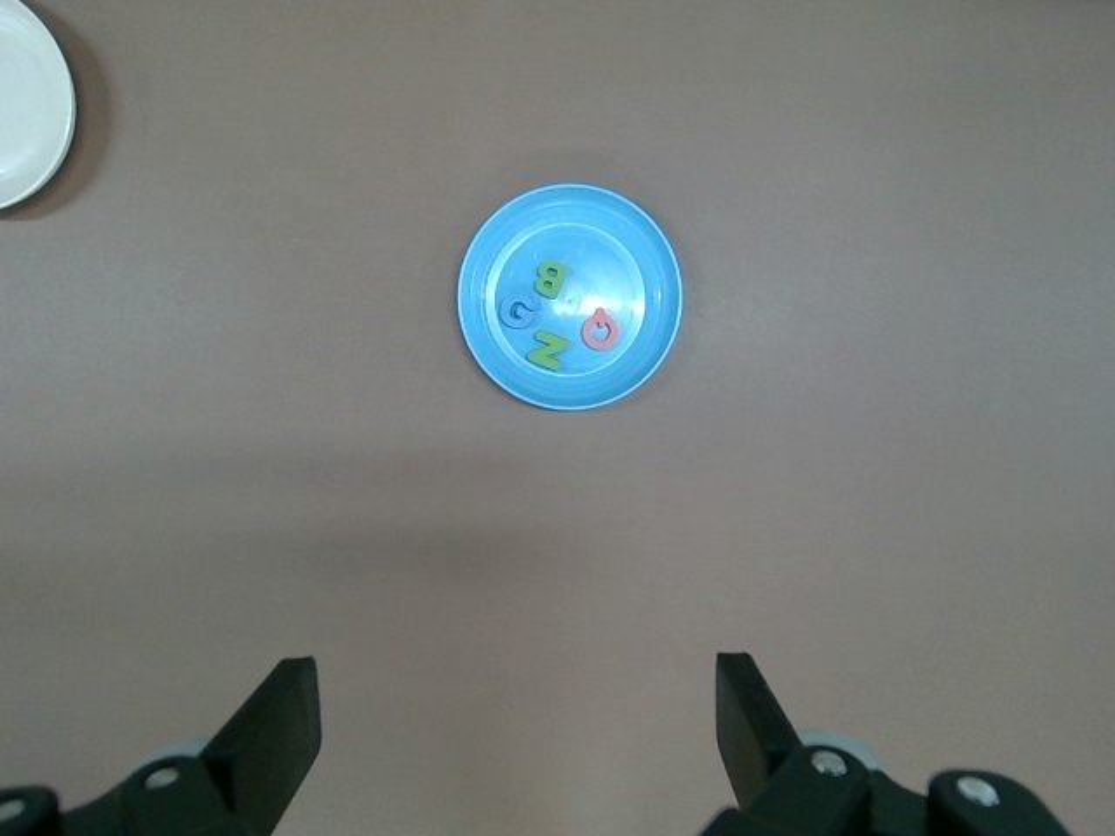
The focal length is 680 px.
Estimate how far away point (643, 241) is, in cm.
60.0
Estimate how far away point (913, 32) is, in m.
0.594
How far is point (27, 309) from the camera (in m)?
0.625
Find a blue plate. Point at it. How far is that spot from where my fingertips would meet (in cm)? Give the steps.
Where the fingertips would meet: at (517, 666), depth ≈ 16.4 cm
Blue plate: at (570, 277), depth ≈ 61.0 cm
Forward = object depth - fingertip depth = 61.0 - 16.4 = 44.6 cm
Right of the fingertips ≈ 1.9 cm
Down from the fingertips ≈ -18.9 cm
Distance = √(forward² + right² + down²) = √(44.6² + 1.9² + (-18.9)²) = 48.5 cm
